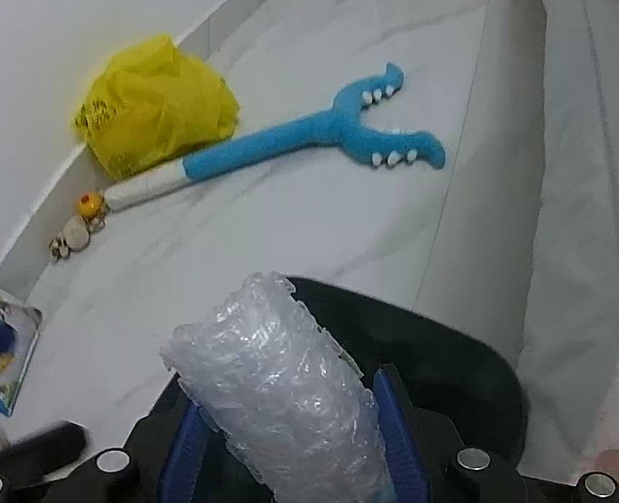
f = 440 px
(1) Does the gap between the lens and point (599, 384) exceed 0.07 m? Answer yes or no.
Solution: yes
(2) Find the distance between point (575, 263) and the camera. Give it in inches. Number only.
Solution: 8.4
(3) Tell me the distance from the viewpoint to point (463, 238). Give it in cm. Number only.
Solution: 62.2
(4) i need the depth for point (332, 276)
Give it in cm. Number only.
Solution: 63.9
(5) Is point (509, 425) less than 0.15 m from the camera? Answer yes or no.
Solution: no
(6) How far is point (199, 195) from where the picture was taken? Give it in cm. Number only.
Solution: 79.6
